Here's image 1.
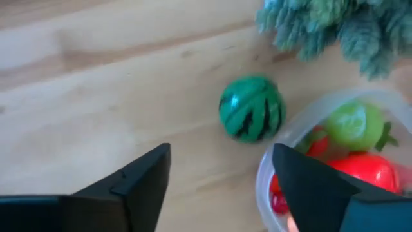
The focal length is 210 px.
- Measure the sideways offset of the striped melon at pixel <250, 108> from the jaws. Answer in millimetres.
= 29 right
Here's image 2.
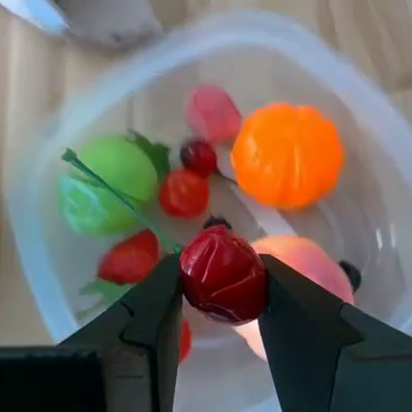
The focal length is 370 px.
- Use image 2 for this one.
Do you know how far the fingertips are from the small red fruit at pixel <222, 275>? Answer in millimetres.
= 21
